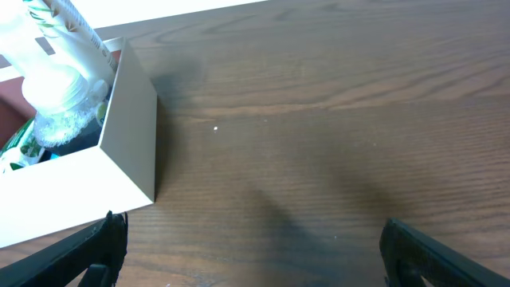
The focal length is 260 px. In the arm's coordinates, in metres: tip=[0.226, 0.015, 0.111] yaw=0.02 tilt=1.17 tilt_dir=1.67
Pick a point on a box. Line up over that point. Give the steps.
Box: at (84, 190)
Going straight down, the gripper lands: below the image
Error right in the image ~ -0.162 m
Error up in the image ~ 0.079 m
Image right, in the arm's axes = (cos(yaw), sin(yaw)) = (cos(0.02), sin(0.02)) = (1.000, 0.020)
Image up, in the arm's axes = (-sin(yaw), cos(yaw)) = (-0.020, 1.000)
Move = error right * image right + error up * image up = -0.162 * (1.000, 0.020) + 0.079 * (-0.020, 1.000) = (-0.164, 0.076) m
Target = tip + move = (0.226, 0.015) + (-0.164, 0.076) = (0.062, 0.091) m
Length of the move = sqrt((-0.164)**2 + 0.076**2) = 0.181 m
Already lined up (within 0.02 m)? 0.181 >= 0.02, so no
